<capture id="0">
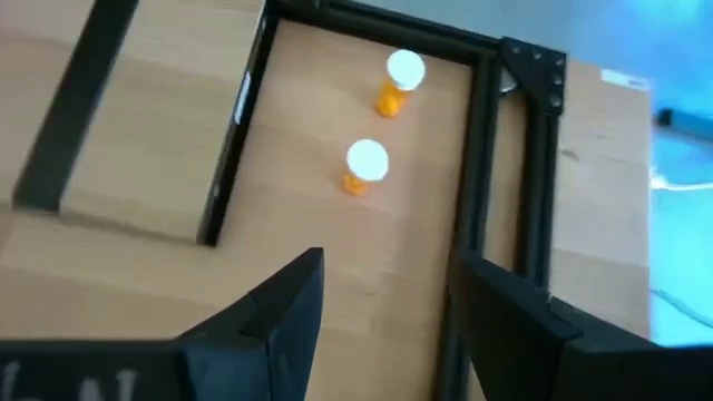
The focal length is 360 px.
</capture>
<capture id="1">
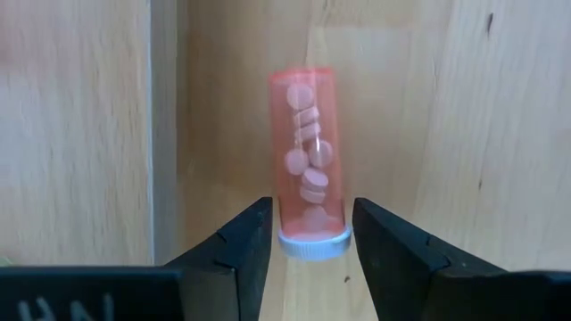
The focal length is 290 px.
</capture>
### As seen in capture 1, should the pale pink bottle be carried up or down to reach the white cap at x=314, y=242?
down

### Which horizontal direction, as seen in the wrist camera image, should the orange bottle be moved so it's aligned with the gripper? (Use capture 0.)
left

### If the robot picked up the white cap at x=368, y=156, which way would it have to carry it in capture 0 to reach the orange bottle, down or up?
up

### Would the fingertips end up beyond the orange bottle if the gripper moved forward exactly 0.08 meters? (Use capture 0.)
no

